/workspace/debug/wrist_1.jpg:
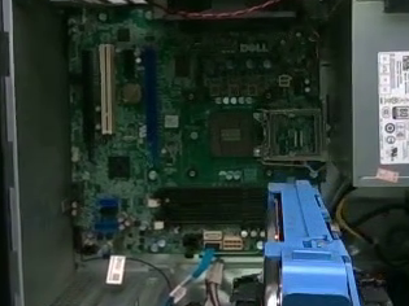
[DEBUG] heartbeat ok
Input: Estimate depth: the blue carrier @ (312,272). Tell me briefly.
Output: Maybe 134 millimetres.
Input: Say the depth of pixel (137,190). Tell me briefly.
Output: It's 518 millimetres away.
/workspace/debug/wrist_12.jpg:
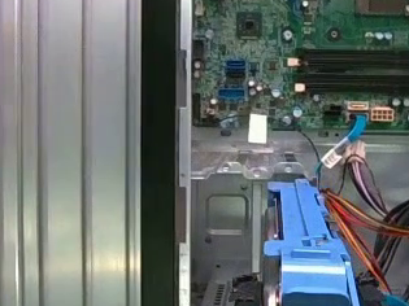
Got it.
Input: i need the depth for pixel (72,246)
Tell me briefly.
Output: 485 millimetres or so.
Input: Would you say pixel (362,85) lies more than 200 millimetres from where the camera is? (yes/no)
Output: yes
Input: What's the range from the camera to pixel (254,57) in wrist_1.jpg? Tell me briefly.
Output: I'd estimate 485 millimetres.
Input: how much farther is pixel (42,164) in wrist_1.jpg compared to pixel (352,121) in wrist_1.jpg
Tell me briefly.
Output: About 104 millimetres.
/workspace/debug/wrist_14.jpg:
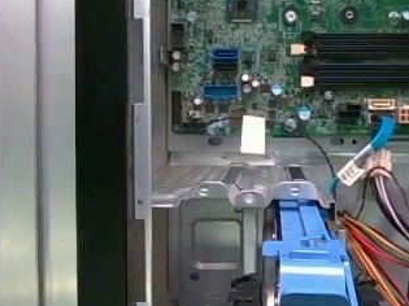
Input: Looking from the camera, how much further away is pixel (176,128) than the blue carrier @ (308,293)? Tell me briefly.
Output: Looks like 223 millimetres.
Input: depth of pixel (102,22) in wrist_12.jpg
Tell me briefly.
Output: Roughly 458 millimetres from the viewpoint.
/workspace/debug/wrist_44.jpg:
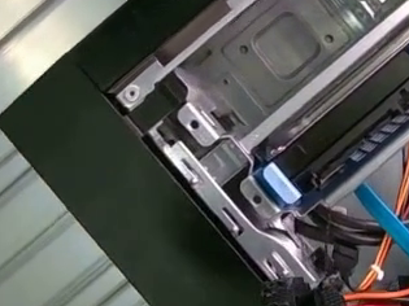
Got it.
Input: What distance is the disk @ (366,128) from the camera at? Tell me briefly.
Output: That's 191 millimetres.
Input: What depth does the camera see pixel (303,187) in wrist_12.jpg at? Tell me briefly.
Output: 244 millimetres from the camera.
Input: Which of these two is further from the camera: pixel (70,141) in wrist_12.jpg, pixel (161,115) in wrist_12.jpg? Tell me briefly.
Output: That's pixel (70,141) in wrist_12.jpg.
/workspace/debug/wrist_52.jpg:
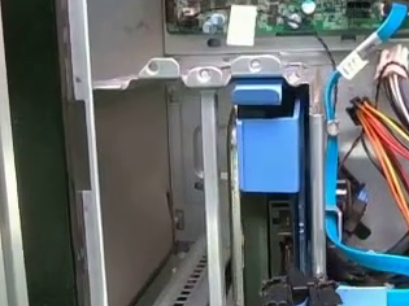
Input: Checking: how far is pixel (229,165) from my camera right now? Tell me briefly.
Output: Maybe 195 millimetres.
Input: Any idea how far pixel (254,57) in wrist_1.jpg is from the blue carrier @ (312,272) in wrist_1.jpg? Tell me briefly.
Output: Looks like 373 millimetres.
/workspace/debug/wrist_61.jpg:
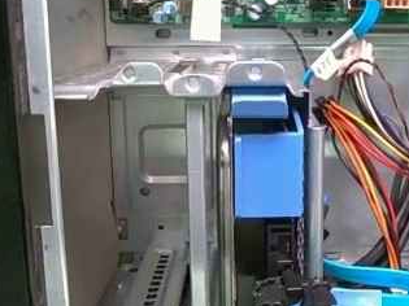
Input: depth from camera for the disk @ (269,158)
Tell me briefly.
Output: Its depth is about 157 millimetres.
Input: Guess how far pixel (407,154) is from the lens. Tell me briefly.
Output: 237 millimetres from the camera.
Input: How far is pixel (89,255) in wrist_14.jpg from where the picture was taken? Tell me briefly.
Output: Somewhere near 199 millimetres.
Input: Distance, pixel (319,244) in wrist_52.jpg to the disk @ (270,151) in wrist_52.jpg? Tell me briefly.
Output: Close to 43 millimetres.
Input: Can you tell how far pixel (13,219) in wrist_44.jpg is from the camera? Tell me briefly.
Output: Somewhere near 381 millimetres.
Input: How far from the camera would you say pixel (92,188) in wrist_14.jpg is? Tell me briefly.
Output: 197 millimetres from the camera.
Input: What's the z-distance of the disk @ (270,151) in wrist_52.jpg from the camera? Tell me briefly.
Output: It's 181 millimetres away.
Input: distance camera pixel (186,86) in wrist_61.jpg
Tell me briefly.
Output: Close to 152 millimetres.
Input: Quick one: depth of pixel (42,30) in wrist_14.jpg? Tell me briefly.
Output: It's roughly 375 millimetres from the lens.
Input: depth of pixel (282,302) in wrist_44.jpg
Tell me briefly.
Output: Roughly 147 millimetres from the viewpoint.
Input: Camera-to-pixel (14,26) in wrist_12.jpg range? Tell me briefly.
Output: It's 469 millimetres away.
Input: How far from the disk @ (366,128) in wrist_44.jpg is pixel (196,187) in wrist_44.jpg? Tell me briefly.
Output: My estimate is 68 millimetres.
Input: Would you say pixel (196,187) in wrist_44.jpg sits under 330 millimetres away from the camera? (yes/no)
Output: yes
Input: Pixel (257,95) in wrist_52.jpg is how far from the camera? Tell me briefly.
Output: Pixel (257,95) in wrist_52.jpg sits about 173 millimetres away.
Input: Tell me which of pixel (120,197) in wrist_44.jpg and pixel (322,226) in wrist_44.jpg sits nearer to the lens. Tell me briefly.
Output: It's pixel (120,197) in wrist_44.jpg.
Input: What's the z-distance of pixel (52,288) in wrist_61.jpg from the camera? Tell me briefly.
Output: Estimated at 160 millimetres.
